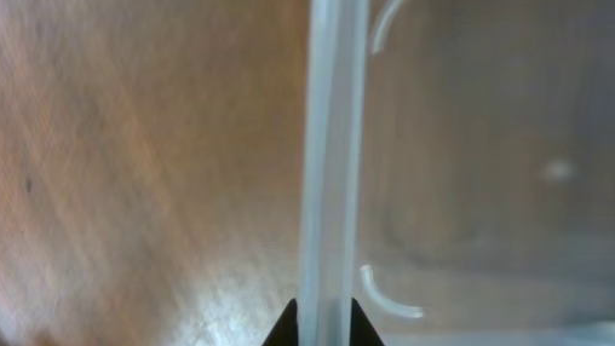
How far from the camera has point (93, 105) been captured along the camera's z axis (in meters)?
0.176

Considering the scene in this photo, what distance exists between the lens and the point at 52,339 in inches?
8.89

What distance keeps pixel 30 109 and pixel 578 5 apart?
0.231 meters

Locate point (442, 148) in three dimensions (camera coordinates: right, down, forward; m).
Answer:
(0.059, -0.011, 0.170)

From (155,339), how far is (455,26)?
0.219 m

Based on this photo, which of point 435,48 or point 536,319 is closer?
point 435,48

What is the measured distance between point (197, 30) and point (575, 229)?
0.191m

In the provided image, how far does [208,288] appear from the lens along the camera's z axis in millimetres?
206

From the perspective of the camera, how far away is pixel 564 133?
6.43 inches

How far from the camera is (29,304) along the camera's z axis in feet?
0.716

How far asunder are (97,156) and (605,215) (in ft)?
0.777

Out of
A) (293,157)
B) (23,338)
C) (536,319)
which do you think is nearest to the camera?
(293,157)

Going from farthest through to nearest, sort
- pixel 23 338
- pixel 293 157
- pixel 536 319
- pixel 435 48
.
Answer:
pixel 23 338 > pixel 536 319 > pixel 293 157 > pixel 435 48

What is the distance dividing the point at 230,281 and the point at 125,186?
6.9cm

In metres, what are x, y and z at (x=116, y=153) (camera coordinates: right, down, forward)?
(-0.086, -0.009, 0.183)

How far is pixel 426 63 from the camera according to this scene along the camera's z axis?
0.158 metres

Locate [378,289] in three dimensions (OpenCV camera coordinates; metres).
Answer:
(0.036, 0.059, 0.198)

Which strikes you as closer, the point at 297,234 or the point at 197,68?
the point at 197,68

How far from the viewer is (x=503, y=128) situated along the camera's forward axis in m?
0.165

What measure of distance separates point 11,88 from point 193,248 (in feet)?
0.345

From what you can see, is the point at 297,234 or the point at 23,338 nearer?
the point at 297,234

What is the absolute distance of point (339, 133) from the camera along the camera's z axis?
0.171 metres

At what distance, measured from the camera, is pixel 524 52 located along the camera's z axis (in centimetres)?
15.4
